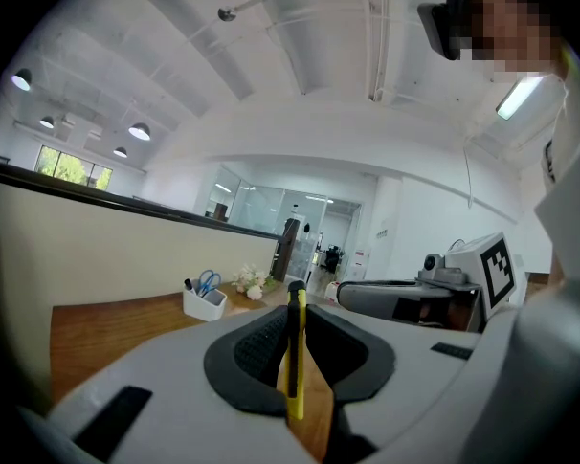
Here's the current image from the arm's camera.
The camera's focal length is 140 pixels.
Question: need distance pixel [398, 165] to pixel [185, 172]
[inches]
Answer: 160.5 in

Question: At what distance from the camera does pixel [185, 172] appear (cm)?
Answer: 284.0 cm

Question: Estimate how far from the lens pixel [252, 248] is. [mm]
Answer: 896 mm

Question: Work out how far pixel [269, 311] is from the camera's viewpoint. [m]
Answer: 0.095 m

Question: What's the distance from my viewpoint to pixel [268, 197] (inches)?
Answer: 162.2 in

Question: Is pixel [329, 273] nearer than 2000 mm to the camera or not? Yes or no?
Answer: no

